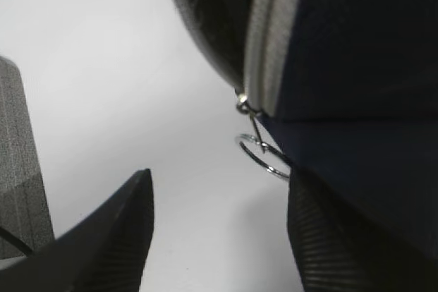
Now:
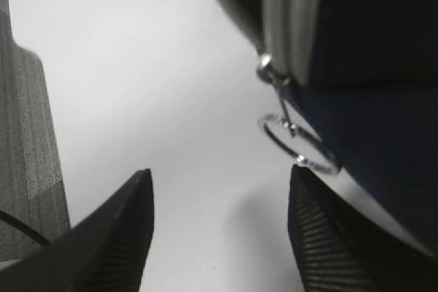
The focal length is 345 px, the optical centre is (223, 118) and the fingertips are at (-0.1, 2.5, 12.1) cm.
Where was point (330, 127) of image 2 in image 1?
[296, 147]
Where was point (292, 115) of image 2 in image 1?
[263, 136]
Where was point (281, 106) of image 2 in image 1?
[255, 130]
